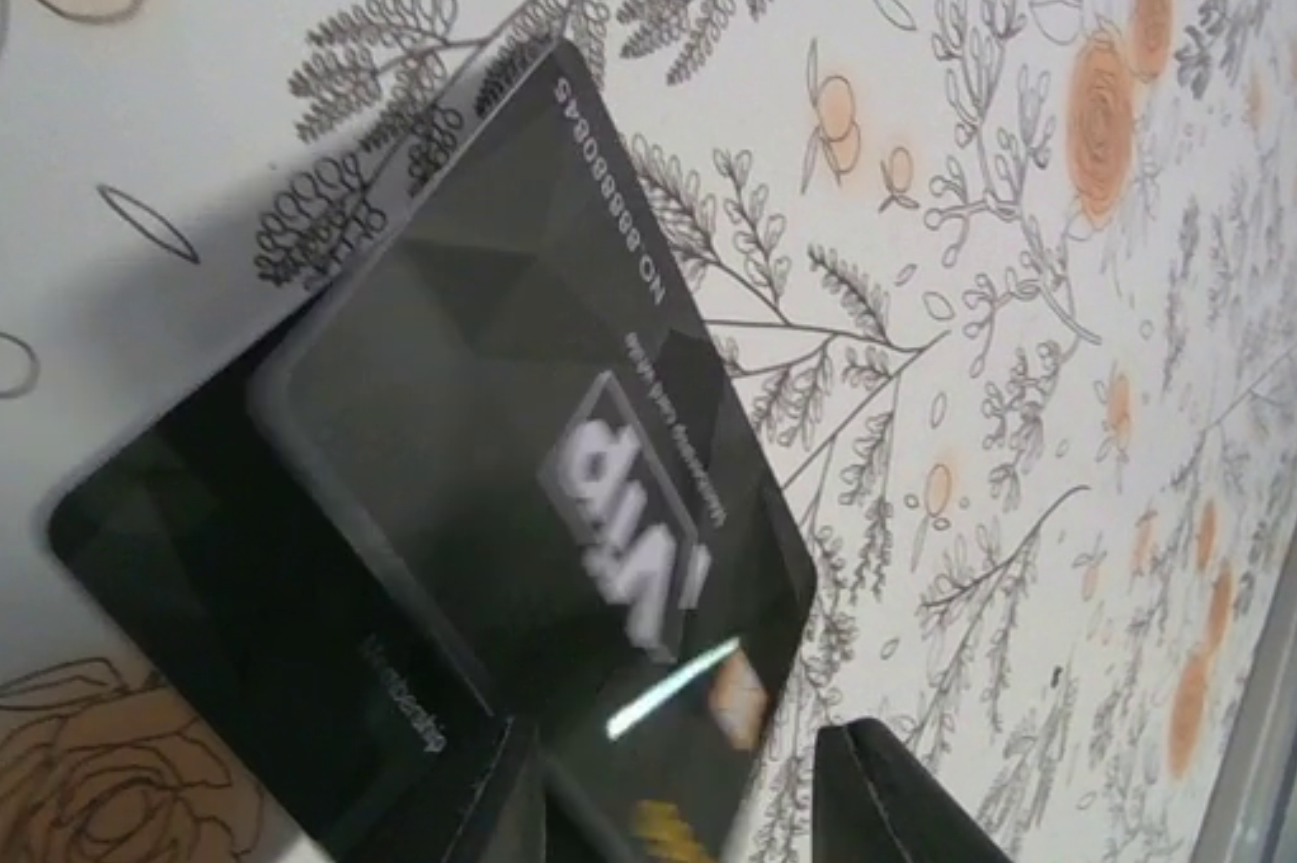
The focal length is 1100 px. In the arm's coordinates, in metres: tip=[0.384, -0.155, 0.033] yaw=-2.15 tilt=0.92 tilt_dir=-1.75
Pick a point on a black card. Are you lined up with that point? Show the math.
Black card: at (546, 463)
Where the gripper would land if lowered straight down: (537, 721)
Gap right in the image ≈ 0.003 m
Gap up in the image ≈ 0.025 m
Image right, in the arm's axes = (cos(yaw), sin(yaw)) = (cos(-2.15), sin(-2.15)) = (-0.547, -0.837)
Image up, in the arm's axes = (-sin(yaw), cos(yaw)) = (0.837, -0.547)
Move = gap right * image right + gap up * image up = 0.003 * (-0.547, -0.837) + 0.025 * (0.837, -0.547) = (0.019, -0.016) m
Target = tip + move = (0.384, -0.155) + (0.019, -0.016) = (0.403, -0.171) m
Distance to move = sqrt(0.019^2 + (-0.016)^2) = 0.025 m
Lined up (within 0.02 m)? 0.025 >= 0.02, so no
